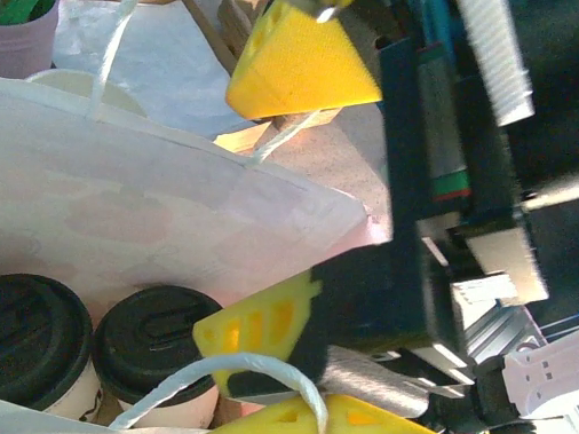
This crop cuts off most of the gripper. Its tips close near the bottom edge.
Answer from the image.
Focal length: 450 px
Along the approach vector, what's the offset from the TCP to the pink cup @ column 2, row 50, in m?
Around 0.268 m.

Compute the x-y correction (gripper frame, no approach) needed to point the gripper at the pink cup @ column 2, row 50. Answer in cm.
Left 22.6 cm and up 6.0 cm.

